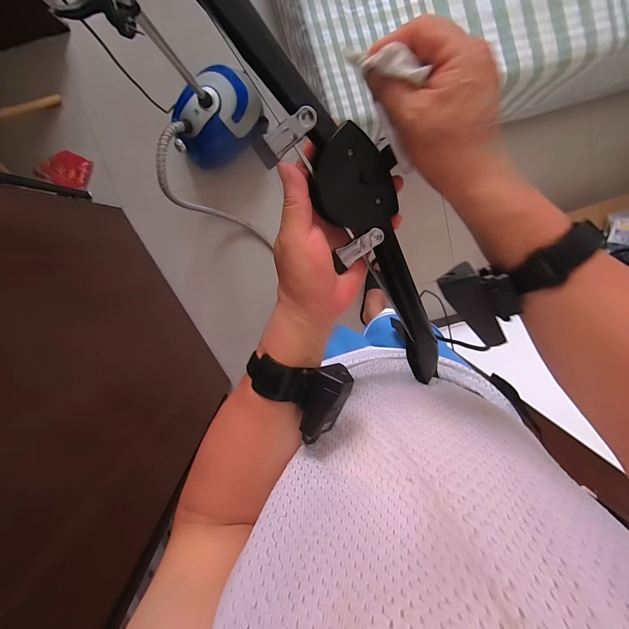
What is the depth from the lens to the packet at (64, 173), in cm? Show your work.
Edges: (35, 168), (89, 183)
Physical size across the view ≈ 20.9 cm
Size in the image = √((89 - 35)² + (183 - 168)²) = 56 px
Focal length ≈ 320 px
Depth = focal length × physical size / size in the image = 320 × 20.9 / 56 = 119.4 cm
